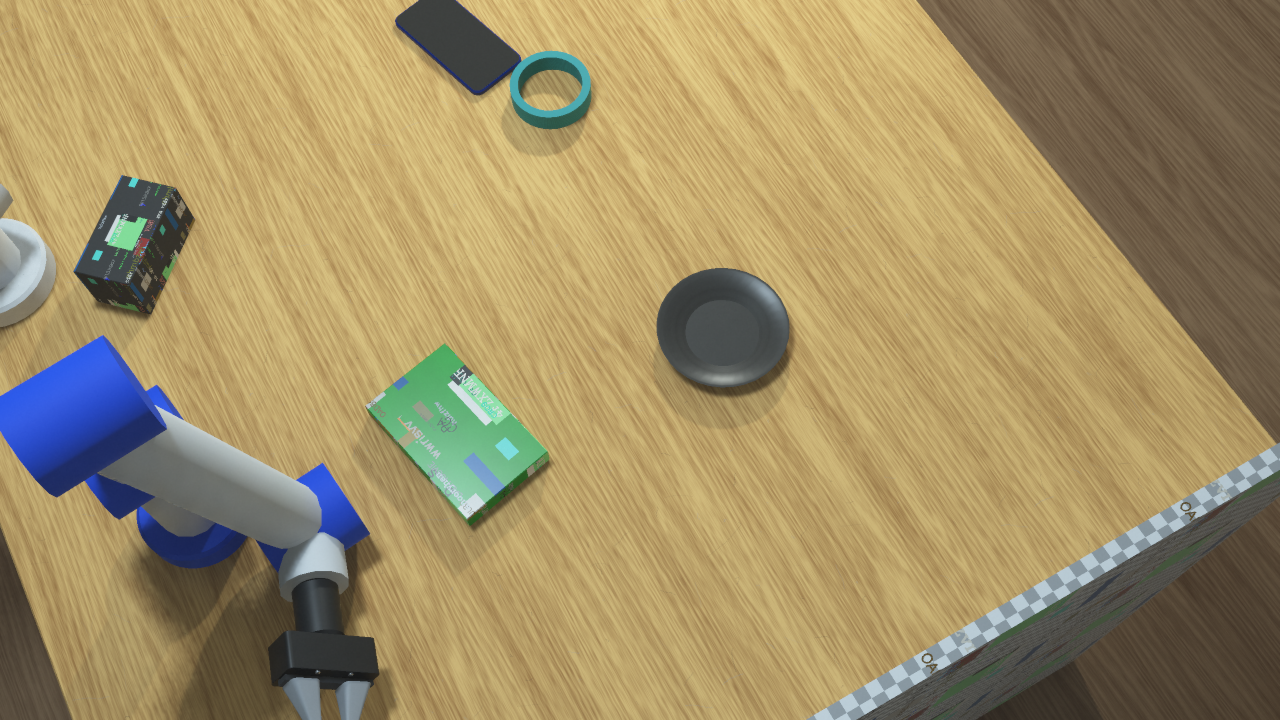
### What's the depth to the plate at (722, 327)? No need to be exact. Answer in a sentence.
The z-distance from the camera to the plate at (722, 327) is 1.5m.

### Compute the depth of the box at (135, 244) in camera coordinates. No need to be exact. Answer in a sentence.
The z-distance from the camera to the box at (135, 244) is 1.5m.

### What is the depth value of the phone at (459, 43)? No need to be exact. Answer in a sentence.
The distance from the camera to the phone at (459, 43) comes out to 1.6m.

